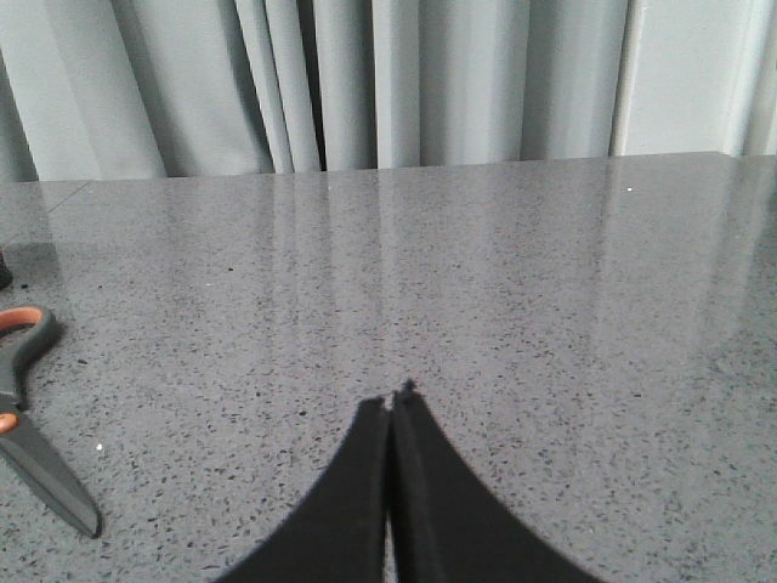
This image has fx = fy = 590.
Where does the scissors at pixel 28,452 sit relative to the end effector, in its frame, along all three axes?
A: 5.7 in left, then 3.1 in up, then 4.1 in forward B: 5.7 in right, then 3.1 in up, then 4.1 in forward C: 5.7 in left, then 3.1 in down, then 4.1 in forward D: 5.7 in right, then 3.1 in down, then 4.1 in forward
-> C
